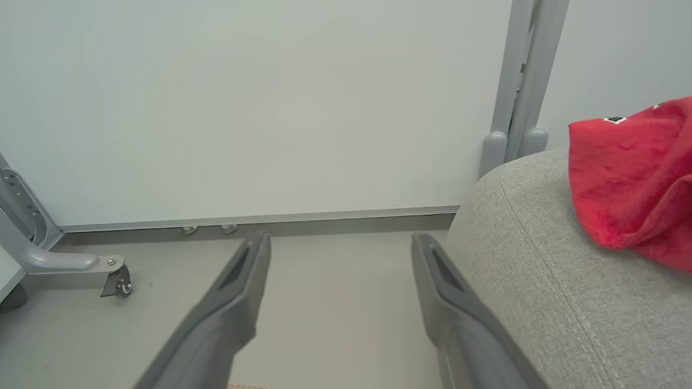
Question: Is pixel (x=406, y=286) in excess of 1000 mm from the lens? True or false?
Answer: false

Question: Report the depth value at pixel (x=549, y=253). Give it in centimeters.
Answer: 27.4 cm from the camera.

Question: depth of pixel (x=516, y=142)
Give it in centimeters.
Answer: Roughly 67.6 cm.

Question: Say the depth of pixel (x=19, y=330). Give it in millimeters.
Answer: 676 mm, roughly.

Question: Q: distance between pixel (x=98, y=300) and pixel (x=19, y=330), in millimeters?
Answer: About 169 mm, straight-line.

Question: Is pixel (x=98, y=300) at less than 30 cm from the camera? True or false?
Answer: false

